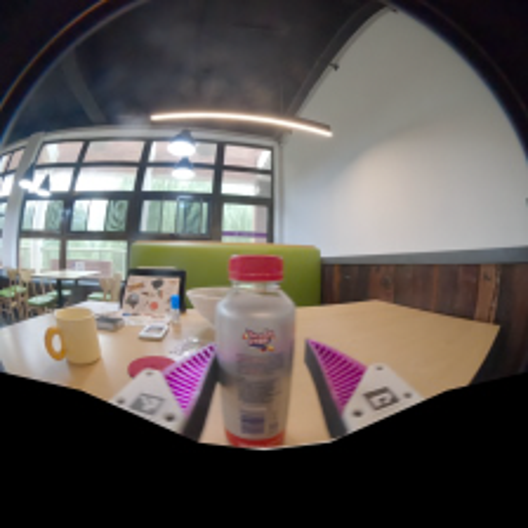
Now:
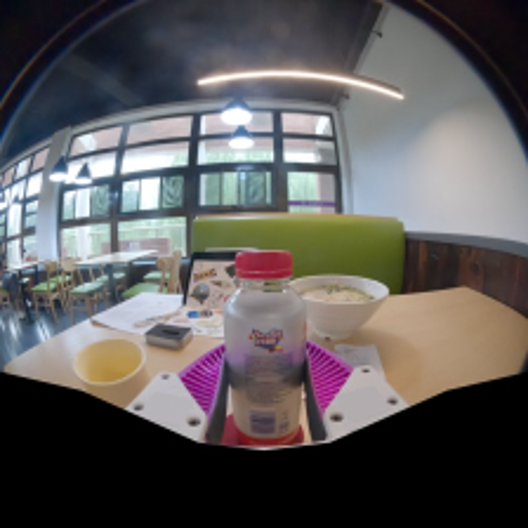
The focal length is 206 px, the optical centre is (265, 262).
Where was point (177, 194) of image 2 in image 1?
[121, 218]
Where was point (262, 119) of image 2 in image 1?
[207, 149]
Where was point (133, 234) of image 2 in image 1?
[79, 254]
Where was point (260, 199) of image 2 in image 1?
[196, 228]
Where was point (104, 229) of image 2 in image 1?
[55, 246]
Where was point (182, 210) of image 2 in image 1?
[124, 235]
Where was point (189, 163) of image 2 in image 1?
[135, 188]
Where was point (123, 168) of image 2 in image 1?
[78, 185]
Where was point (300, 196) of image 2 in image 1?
[235, 227]
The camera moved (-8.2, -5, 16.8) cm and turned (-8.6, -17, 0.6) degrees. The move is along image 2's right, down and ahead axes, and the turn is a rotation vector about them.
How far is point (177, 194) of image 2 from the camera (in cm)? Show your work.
Same point in image 1: (121, 218)
Lens distortion: too large to triangulate
Depth ≈ 278.4 cm
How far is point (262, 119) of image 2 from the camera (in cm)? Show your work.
Same point in image 1: (207, 149)
Lens distortion: too large to triangulate
Depth ≈ 270.5 cm
